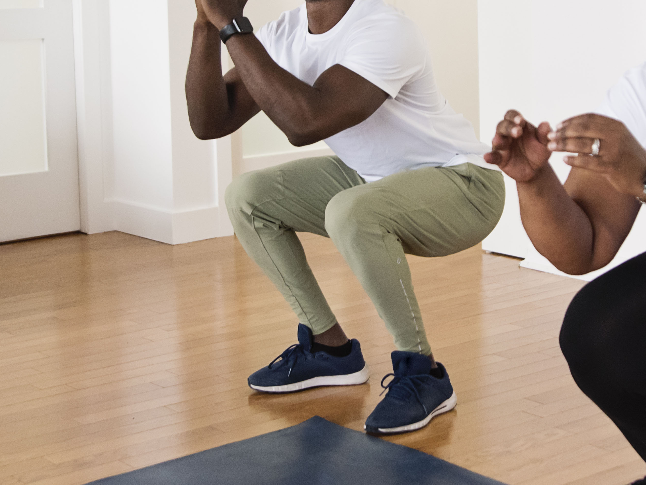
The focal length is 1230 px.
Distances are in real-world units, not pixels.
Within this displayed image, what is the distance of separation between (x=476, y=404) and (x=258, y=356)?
2.20 ft

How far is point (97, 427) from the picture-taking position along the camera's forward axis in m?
2.61

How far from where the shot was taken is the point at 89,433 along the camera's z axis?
8.45 ft

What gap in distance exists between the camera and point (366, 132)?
2.65 m

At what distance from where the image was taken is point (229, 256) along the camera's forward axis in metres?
4.38

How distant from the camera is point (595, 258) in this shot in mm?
1790

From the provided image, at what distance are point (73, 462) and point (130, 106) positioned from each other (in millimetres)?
2581

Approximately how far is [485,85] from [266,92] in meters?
1.84

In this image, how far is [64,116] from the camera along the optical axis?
190 inches

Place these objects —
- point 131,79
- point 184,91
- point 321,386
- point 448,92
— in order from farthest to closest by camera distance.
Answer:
point 448,92 → point 131,79 → point 184,91 → point 321,386

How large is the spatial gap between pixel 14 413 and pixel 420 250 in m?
0.96

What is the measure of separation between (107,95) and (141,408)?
2.39 metres

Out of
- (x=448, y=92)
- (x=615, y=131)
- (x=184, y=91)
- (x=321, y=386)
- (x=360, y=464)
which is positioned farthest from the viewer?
(x=448, y=92)

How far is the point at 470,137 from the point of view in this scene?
2.73m

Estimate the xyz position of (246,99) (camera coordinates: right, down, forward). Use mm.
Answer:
(-173, -324, 2829)

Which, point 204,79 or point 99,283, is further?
point 99,283

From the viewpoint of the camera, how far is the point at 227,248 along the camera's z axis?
452 centimetres

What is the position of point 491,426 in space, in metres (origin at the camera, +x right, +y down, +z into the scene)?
(0.35, 0.38, 2.51)

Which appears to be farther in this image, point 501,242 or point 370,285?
point 501,242

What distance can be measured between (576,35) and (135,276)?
1.62m

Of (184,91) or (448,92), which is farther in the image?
(448,92)

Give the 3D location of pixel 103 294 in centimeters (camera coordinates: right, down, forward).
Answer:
(-68, 16, 386)

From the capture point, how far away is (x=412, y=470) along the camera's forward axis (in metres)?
2.28
